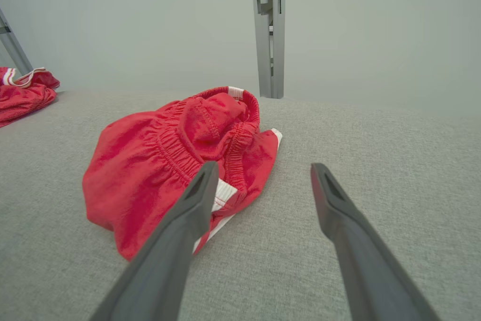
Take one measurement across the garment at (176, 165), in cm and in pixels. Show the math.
Physical size: about 18.2 cm
Endpoints: (108, 228), (253, 96)
Apparent size = sqrt((253 - 108)^2 + (228 - 96)^2) = 196 px
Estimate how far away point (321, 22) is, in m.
0.572
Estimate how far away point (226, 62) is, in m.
0.698
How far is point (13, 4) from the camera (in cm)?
76.7
